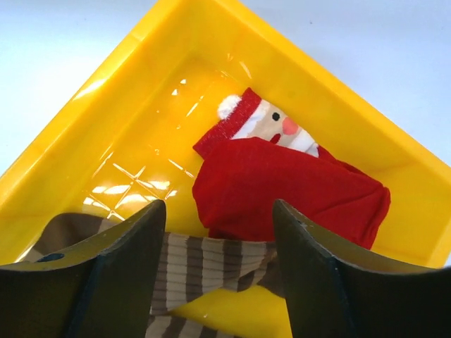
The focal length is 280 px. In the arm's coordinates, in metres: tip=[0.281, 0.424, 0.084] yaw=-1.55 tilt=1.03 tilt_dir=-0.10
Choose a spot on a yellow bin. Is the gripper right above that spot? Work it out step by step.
Yellow bin: pixel (115, 153)
Spot straight below the gripper: (207, 209)
Gap right in the picture ≈ -0.067 m
Gap up in the picture ≈ 0.042 m
Picture right, in the arm's axes = (cos(yaw), sin(yaw)) = (cos(-1.55), sin(-1.55)) = (0.021, -1.000)
Picture up, in the arm's axes = (-sin(yaw), cos(yaw)) = (1.000, 0.021)
Move = gap right × picture right + gap up × picture up = -0.067 × (0.021, -1.000) + 0.042 × (1.000, 0.021) = (0.041, 0.068) m
New position = tip + move = (0.281, 0.424) + (0.041, 0.068) = (0.322, 0.492) m
Length of the move = √(0.041² + 0.068²) = 0.079 m
Lined up (within 0.02 m)? 0.079 ≥ 0.02, so no
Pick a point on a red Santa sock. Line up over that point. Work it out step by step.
Red Santa sock: pixel (279, 163)
Spot straight below the gripper: (207, 209)
Gap right in the picture ≈ 0.052 m
Gap up in the picture ≈ 0.034 m
Picture right, in the arm's axes = (cos(yaw), sin(yaw)) = (cos(-1.55), sin(-1.55)) = (0.021, -1.000)
Picture up, in the arm's axes = (-sin(yaw), cos(yaw)) = (1.000, 0.021)
Move = gap right × picture right + gap up × picture up = 0.052 × (0.021, -1.000) + 0.034 × (1.000, 0.021) = (0.035, -0.051) m
New position = tip + move = (0.281, 0.424) + (0.035, -0.051) = (0.316, 0.373) m
Length of the move = √(0.035² + (-0.051)²) = 0.062 m
Lined up already (within 0.02 m)? 0.062 ≥ 0.02, so no
